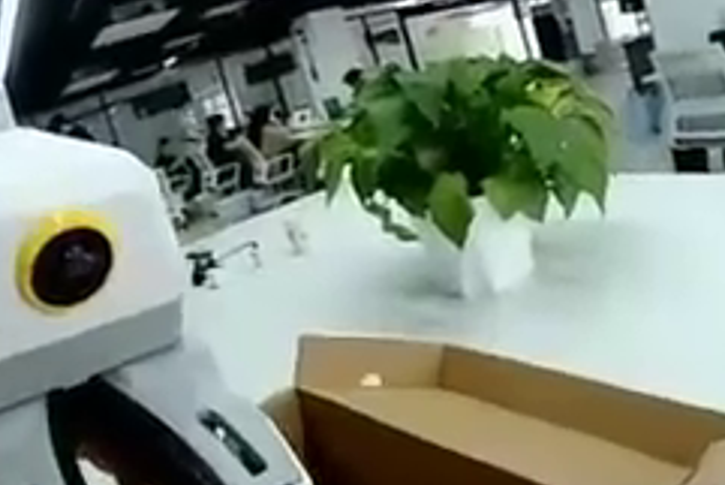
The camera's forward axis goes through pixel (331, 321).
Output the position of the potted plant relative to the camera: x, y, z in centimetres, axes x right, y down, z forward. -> 13.9, -16.6, 66.8
